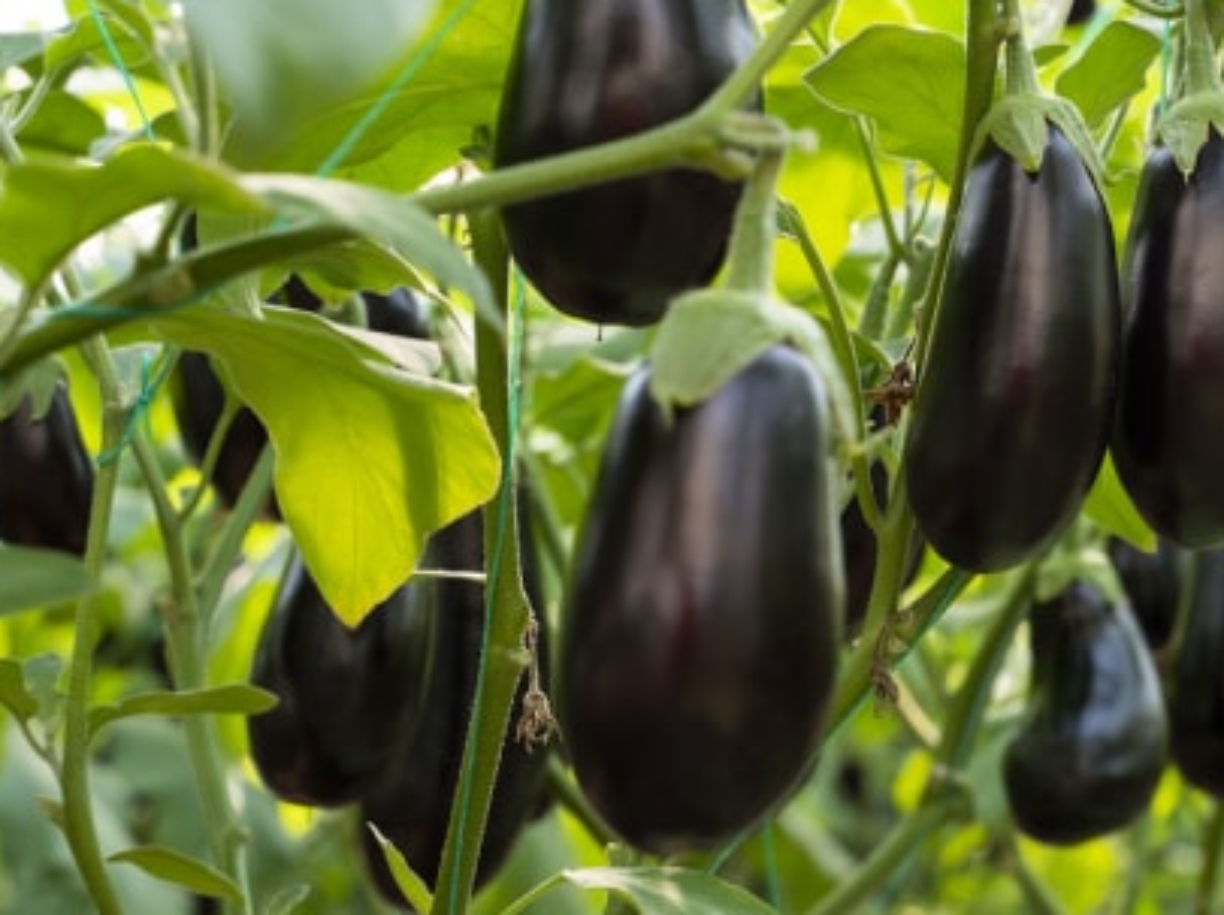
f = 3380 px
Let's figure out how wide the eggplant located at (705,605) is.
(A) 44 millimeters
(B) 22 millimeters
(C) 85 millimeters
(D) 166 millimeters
(C) 85 millimeters

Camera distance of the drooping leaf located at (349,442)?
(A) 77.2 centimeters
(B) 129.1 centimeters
(B) 129.1 centimeters

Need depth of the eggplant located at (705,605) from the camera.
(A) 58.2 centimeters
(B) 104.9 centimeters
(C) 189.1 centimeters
(B) 104.9 centimeters

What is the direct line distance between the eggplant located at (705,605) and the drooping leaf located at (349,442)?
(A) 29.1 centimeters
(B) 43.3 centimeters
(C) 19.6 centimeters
(A) 29.1 centimeters

